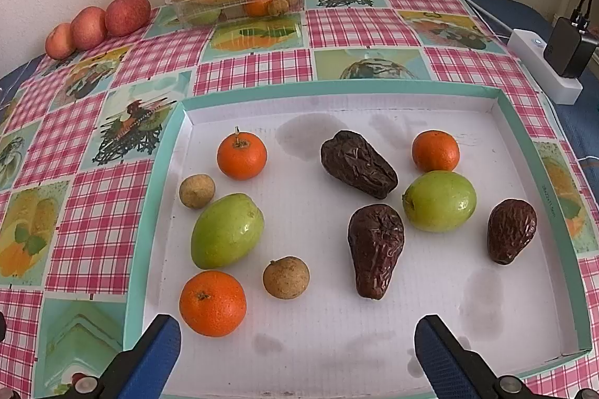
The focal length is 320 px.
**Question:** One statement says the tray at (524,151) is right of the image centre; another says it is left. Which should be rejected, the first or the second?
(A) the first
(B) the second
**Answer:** B

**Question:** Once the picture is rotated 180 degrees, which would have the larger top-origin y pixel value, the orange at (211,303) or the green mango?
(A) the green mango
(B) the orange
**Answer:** A

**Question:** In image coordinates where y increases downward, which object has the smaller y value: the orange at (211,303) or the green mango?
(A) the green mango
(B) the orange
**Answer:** A

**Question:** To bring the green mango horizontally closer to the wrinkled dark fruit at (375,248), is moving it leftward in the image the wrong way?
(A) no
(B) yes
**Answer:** B

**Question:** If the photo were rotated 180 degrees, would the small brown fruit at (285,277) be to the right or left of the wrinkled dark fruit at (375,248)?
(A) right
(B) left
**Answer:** A

